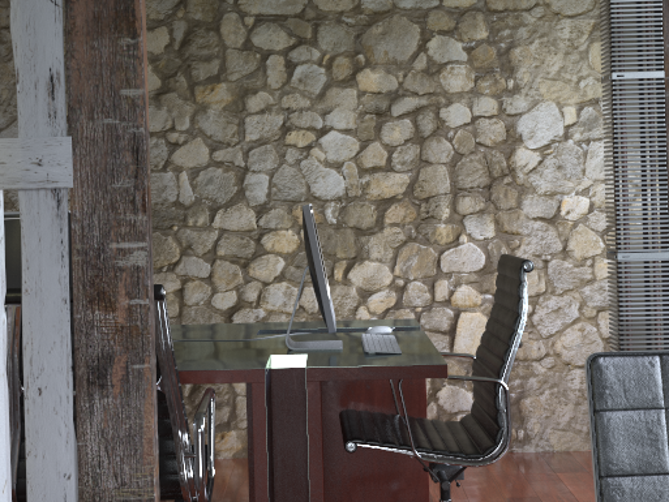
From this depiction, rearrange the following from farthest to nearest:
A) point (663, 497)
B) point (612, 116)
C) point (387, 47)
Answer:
1. point (387, 47)
2. point (612, 116)
3. point (663, 497)

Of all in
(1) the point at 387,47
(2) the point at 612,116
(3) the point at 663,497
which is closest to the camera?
(3) the point at 663,497

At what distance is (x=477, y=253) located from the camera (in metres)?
5.54

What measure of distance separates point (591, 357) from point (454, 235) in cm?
327

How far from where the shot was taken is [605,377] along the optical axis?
2266 millimetres

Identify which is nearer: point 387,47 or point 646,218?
point 646,218

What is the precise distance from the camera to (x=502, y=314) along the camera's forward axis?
3.87m

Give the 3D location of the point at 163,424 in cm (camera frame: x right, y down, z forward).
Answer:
(-46, 47, 313)

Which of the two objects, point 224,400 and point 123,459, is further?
point 224,400

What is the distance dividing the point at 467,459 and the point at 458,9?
2605mm

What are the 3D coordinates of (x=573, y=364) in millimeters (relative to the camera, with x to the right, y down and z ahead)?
(1135, 538, 5579)

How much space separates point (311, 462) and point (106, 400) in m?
0.96

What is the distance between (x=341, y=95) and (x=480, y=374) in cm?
200

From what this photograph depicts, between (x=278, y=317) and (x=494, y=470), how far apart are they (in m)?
1.22

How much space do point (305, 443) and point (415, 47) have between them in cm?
241

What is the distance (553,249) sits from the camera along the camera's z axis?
555 centimetres

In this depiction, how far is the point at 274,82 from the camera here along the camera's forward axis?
551 cm

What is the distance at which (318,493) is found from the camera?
11.4 ft

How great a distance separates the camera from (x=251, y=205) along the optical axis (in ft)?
18.1

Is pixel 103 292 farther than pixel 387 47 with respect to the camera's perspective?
No

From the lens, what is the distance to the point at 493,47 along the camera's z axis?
550 centimetres

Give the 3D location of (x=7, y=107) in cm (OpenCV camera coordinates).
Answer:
(-158, -69, 550)

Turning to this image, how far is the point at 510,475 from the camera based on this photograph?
514 centimetres
